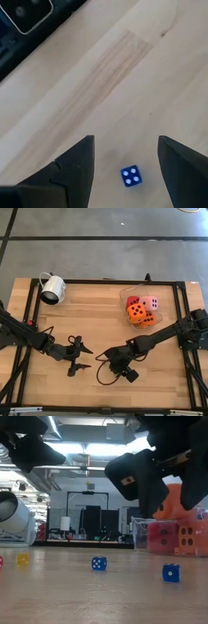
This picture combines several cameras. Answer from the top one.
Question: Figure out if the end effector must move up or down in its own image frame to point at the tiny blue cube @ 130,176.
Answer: down

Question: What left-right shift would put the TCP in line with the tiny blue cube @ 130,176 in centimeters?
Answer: 0.4 cm right

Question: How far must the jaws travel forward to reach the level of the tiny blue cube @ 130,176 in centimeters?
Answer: roughly 2.5 cm

